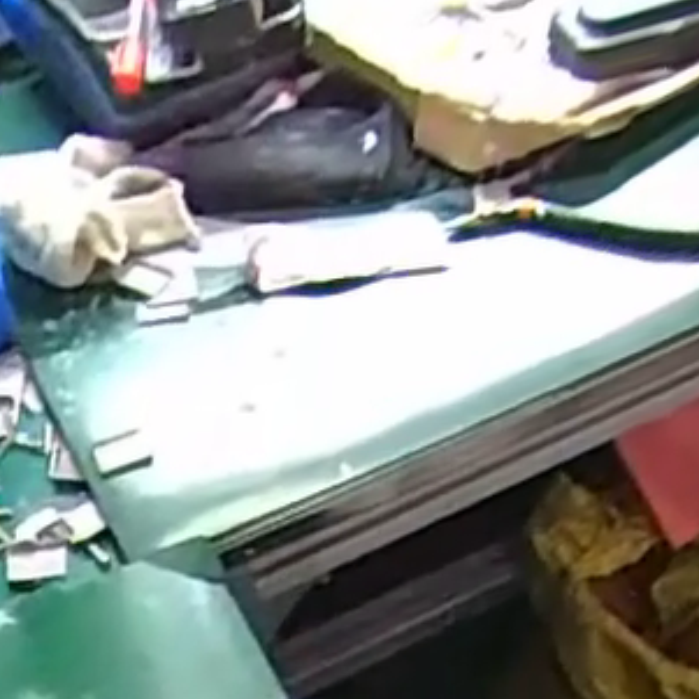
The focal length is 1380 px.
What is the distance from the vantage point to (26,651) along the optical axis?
52.6 centimetres

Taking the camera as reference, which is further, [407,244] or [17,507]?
[407,244]

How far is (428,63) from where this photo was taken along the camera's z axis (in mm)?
704

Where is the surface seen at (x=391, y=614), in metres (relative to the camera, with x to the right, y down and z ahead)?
(0.037, 0.231, 1.201)

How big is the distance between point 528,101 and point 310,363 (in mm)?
181

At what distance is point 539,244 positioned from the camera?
662mm

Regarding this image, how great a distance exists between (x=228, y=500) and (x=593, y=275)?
0.659ft

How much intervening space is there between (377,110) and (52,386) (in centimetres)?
21.5

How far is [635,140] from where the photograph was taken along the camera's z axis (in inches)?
27.13

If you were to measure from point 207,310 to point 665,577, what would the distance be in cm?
66.7

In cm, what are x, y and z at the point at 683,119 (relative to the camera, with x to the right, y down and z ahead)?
(16.5, -11.3, 69.2)

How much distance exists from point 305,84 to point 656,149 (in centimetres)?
18.5

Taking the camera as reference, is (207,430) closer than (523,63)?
Yes

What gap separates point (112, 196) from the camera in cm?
66.9

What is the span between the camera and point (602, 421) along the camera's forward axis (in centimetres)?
62.6

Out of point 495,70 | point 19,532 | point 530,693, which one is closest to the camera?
point 19,532

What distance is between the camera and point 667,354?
60.9 cm

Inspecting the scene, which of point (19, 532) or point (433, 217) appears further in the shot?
point (433, 217)

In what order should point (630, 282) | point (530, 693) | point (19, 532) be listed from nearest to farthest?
point (19, 532)
point (630, 282)
point (530, 693)

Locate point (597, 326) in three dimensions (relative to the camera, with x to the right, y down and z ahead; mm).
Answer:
(114, -10, 637)

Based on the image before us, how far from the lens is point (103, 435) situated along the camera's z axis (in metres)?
0.59

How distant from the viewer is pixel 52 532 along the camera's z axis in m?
0.57

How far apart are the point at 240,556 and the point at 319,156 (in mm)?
222
